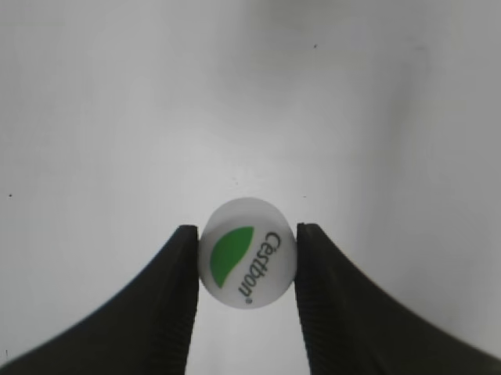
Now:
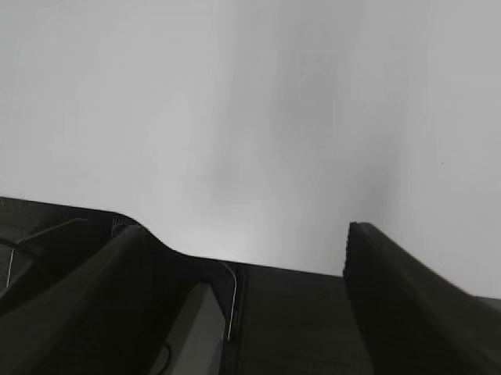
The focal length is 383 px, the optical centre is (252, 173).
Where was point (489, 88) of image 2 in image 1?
out of view
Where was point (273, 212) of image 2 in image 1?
out of view
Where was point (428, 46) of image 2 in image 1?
out of view
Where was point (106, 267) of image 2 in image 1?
on the gripper
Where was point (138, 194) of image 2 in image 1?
out of view
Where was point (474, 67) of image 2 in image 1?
out of view
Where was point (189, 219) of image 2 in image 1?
out of view
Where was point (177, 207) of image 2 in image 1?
out of view
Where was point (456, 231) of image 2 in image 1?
out of view
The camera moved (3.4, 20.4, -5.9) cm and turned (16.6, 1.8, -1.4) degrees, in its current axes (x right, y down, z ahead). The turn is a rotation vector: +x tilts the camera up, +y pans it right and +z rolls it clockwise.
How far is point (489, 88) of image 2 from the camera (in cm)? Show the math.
Same point in image 1: out of view, so can't triangulate
Estimated depth ~ 27.9 cm
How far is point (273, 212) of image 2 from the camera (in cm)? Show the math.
Same point in image 1: out of view, so can't triangulate
Estimated depth ~ 28.0 cm
